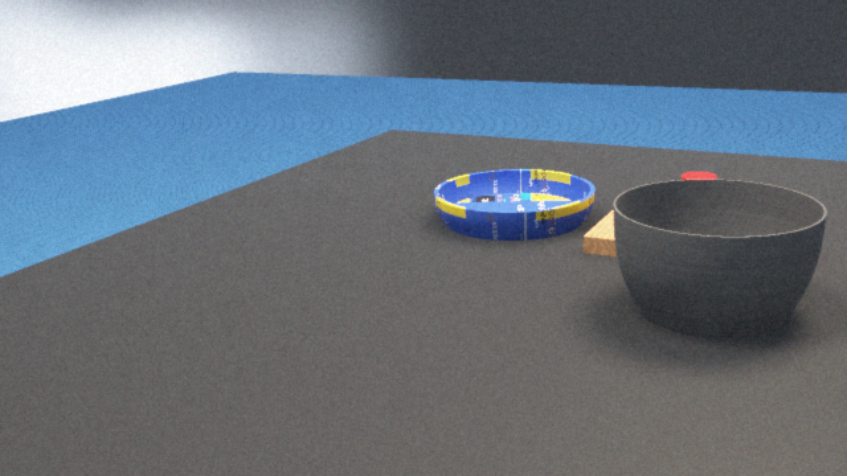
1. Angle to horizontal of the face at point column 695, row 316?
68 degrees
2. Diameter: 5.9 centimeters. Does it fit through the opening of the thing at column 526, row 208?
Yes
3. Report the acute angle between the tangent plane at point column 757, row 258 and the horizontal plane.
87 degrees
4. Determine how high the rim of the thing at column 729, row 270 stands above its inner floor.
5.9 centimeters
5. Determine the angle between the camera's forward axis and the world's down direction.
71 degrees
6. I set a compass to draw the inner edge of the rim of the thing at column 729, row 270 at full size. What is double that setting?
11.6 centimeters
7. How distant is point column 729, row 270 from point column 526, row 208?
28.2 centimeters
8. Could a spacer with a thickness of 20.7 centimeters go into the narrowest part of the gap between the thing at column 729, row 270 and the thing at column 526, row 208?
No
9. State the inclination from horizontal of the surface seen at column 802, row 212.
87 degrees
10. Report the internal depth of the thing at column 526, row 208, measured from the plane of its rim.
2.0 centimeters
